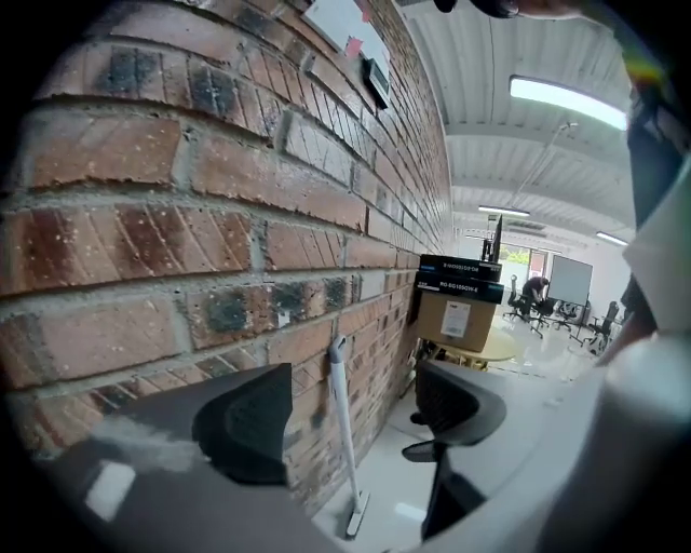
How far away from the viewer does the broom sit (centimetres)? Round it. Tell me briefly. Looks like 26 cm.
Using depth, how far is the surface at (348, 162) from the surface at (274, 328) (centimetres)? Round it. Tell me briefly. Estimated: 24 cm.
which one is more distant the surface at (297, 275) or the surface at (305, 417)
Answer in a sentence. The surface at (305, 417) is further.
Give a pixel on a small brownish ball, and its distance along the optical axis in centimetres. There isn't a small brownish ball in this view.
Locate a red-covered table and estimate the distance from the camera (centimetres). I can't answer that: there isn't a red-covered table in the photo.
